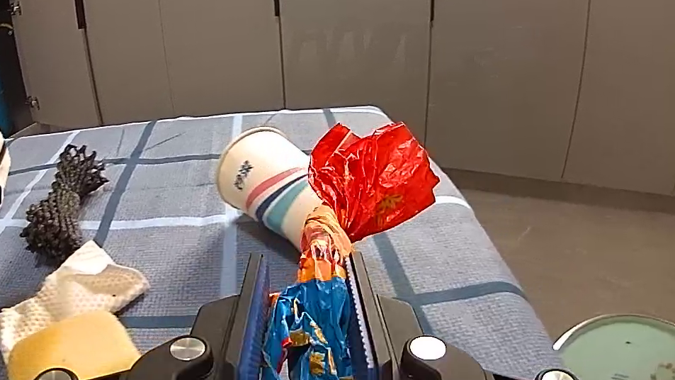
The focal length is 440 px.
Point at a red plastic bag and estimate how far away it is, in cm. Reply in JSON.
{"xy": [376, 181], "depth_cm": 19.0}
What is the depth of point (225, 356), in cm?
8.0
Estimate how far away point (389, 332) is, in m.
0.088
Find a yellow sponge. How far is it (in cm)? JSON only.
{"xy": [88, 344], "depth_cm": 18.3}
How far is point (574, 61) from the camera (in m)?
0.959
